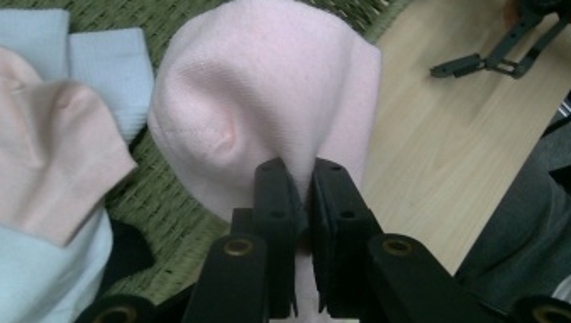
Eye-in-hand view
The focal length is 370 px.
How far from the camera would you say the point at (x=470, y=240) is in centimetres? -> approximately 33.6 centimetres
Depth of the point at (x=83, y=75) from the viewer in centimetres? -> approximately 24.0 centimetres
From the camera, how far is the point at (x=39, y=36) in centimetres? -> approximately 23.0 centimetres
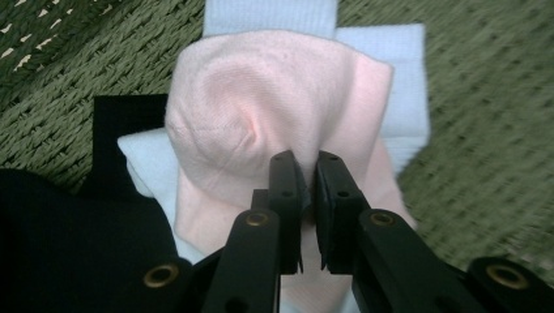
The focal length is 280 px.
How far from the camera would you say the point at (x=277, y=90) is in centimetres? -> approximately 9.3 centimetres
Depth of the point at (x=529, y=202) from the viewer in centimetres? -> approximately 15.7 centimetres
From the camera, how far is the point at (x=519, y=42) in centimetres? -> approximately 15.8 centimetres
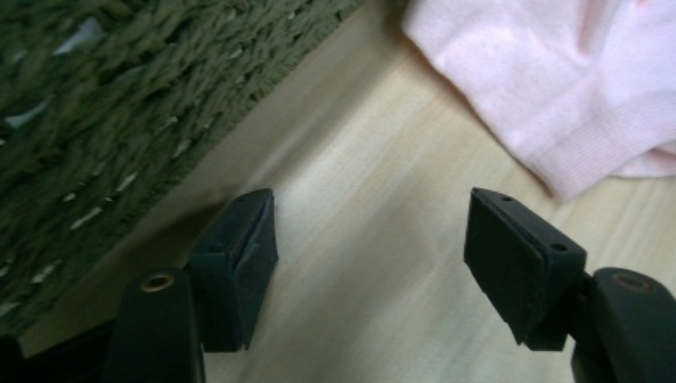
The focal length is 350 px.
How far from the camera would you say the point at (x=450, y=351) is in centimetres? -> approximately 11.1 centimetres
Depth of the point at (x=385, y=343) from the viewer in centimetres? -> approximately 10.8 centimetres
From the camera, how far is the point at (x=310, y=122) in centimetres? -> approximately 12.0 centimetres
